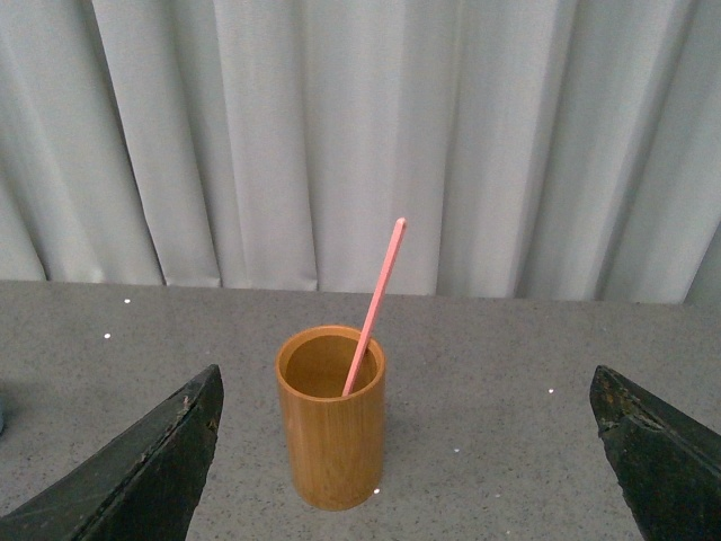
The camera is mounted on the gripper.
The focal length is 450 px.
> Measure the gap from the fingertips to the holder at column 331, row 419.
approximately 221 mm
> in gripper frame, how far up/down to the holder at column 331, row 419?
down: 169 mm
